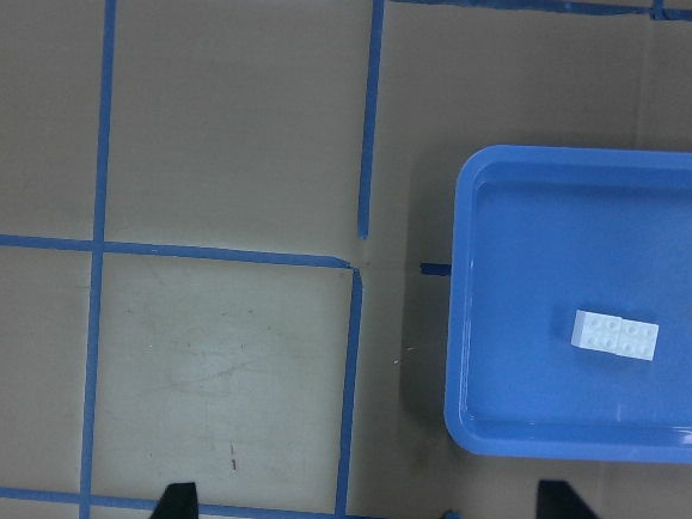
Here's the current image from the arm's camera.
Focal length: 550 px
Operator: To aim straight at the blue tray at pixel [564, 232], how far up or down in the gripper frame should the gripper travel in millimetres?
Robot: up: 72 mm
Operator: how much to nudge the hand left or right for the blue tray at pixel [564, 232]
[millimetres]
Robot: right: 201 mm
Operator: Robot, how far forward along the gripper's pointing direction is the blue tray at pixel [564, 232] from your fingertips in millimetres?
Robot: 344 mm
